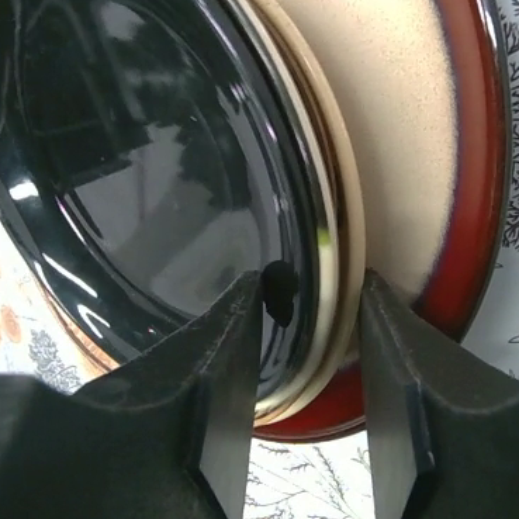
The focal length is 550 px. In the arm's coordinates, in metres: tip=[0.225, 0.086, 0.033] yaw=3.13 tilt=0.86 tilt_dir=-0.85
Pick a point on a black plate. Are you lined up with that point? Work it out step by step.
Black plate: at (114, 89)
Where the gripper would land, going straight down: (360, 258)
Error right in the picture: about -0.072 m
Error up in the picture: about 0.049 m
Picture right, in the arm's axes = (cos(yaw), sin(yaw)) = (cos(3.13), sin(3.13)) = (-1.000, 0.012)
Picture up, in the arm's axes = (-sin(yaw), cos(yaw)) = (-0.012, -1.000)
Move = error right * picture right + error up * picture up = -0.072 * (-1.000, 0.012) + 0.049 * (-0.012, -1.000) = (0.071, -0.050) m
New position = tip + move = (0.225, 0.086) + (0.071, -0.050) = (0.296, 0.036) m
Length of the move = sqrt(0.071^2 + (-0.050)^2) = 0.087 m
Lined up (within 0.02 m)? 0.087 >= 0.02, so no
